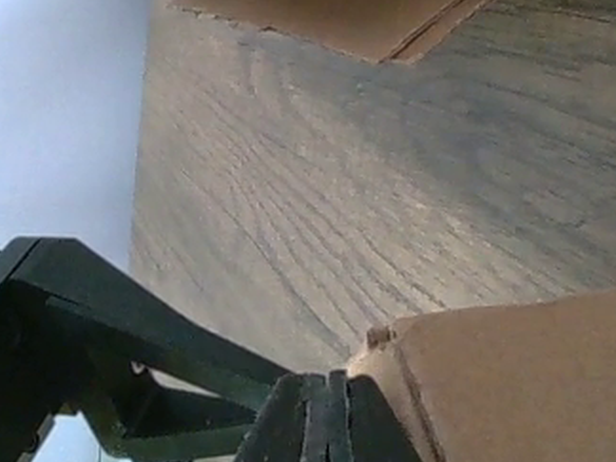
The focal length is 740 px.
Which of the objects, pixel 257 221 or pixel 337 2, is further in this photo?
pixel 257 221

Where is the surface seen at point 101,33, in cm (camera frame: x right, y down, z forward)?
(-17.9, -17.2, 63.0)

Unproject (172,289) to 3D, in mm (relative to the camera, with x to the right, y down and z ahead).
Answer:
(-99, 42, 549)

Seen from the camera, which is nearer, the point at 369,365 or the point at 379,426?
the point at 379,426

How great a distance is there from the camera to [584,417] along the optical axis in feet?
0.33

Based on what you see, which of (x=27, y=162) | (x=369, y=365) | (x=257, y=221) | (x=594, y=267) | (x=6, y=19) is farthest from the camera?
(x=27, y=162)

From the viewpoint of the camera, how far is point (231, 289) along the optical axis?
439 millimetres

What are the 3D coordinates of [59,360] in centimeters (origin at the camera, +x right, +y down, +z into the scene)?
(-6.3, 3.2, 19.2)

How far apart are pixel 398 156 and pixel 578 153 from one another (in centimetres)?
8.7

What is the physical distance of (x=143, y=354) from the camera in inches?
6.90

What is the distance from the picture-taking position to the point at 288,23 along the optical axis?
0.22 m

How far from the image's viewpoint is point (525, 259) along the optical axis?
0.714ft

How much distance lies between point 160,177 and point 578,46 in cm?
41.5

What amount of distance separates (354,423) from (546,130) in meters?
0.15

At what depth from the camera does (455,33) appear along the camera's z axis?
0.24m

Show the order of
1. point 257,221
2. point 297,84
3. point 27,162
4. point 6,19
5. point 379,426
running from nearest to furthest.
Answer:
point 379,426, point 297,84, point 257,221, point 6,19, point 27,162

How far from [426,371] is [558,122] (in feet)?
0.42

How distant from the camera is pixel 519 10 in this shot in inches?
8.35

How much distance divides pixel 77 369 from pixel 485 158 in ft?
0.44

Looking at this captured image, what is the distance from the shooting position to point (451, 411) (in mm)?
94

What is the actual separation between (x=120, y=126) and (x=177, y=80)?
0.557ft

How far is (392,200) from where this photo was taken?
280 millimetres
